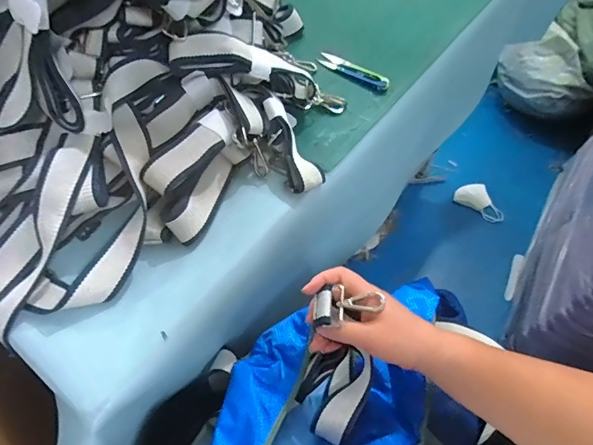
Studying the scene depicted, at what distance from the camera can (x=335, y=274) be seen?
40.8cm

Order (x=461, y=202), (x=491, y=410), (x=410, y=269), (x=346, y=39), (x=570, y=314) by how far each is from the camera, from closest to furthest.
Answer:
(x=491, y=410) < (x=346, y=39) < (x=570, y=314) < (x=410, y=269) < (x=461, y=202)

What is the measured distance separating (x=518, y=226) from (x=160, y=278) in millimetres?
1282

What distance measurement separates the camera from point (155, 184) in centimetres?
40.8

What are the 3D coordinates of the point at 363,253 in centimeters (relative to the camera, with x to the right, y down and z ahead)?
(19.9, 9.2, 120.4)

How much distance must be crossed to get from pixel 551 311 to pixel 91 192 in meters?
0.946

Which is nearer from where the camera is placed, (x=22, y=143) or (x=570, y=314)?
(x=22, y=143)

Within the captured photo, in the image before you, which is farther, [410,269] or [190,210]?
[410,269]

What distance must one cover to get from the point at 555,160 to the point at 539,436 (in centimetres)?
135.0

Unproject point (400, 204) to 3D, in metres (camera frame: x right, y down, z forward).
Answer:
(0.309, -0.053, 1.210)

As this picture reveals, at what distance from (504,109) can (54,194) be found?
1.578 m

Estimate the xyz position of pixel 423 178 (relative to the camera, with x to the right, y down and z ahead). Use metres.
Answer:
(0.436, -0.153, 1.398)

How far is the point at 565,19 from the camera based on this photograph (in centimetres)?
124.7

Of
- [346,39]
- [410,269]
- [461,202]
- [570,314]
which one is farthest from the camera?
[461,202]

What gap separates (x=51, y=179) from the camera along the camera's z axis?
15.20 inches

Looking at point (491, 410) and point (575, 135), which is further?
point (575, 135)

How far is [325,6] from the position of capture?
654 millimetres

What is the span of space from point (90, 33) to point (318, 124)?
0.275 meters

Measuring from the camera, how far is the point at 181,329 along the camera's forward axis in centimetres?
38.2

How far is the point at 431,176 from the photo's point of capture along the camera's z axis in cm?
139.7

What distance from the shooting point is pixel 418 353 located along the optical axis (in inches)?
14.80

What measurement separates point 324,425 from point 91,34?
48.0cm

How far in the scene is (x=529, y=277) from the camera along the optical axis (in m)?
1.087
